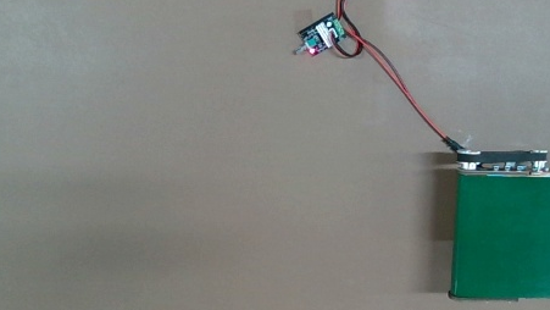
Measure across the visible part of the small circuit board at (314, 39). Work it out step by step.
Actual size ≈ 6.4 cm
Edge pixels: (296, 51), (340, 24)
Size in pixels = √((340 - 296)² + (51 - 24)²) = 52 px
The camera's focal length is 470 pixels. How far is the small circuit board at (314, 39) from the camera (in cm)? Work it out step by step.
Distance from the camera = focal length × actual size / size in pixels = 470 × 6.4 / 52 = 57.8 cm
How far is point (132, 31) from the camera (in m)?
0.58
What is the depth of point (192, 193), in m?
0.60
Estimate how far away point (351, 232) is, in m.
0.62
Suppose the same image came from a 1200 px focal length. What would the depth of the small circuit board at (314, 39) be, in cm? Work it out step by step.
Distance from the camera = focal length × actual size / size in pixels = 1200 × 6.4 / 52 = 147.7 cm
